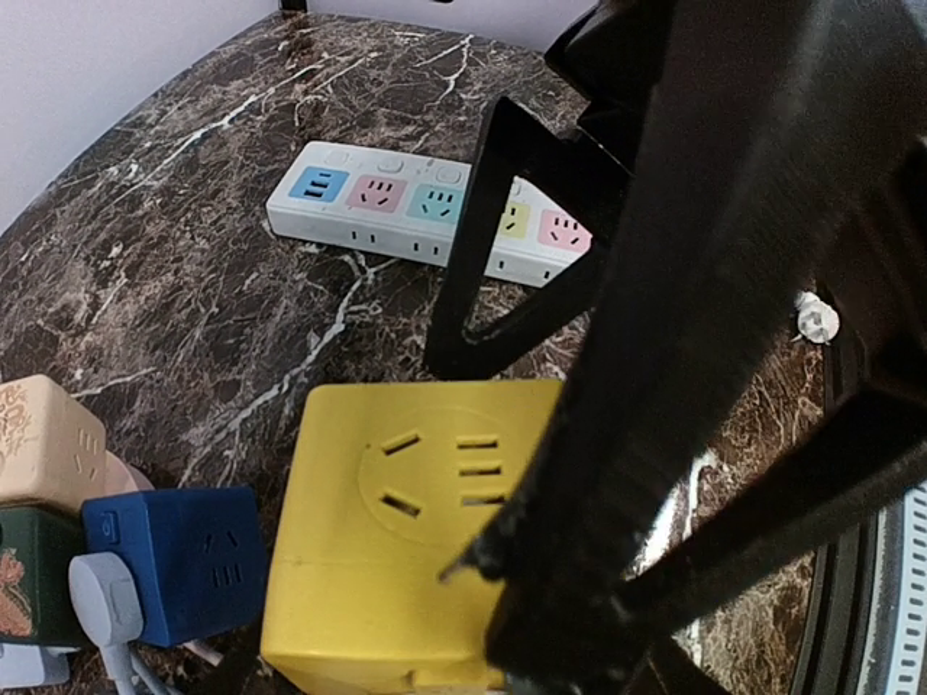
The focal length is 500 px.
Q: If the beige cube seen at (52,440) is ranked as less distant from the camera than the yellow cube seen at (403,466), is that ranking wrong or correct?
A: wrong
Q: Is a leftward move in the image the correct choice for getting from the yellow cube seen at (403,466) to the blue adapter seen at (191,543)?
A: yes
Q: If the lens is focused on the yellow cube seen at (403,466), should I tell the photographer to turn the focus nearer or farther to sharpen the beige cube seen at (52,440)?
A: farther
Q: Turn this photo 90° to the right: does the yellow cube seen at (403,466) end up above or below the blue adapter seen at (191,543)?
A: below
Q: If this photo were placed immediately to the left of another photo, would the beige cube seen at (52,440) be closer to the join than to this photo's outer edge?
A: no
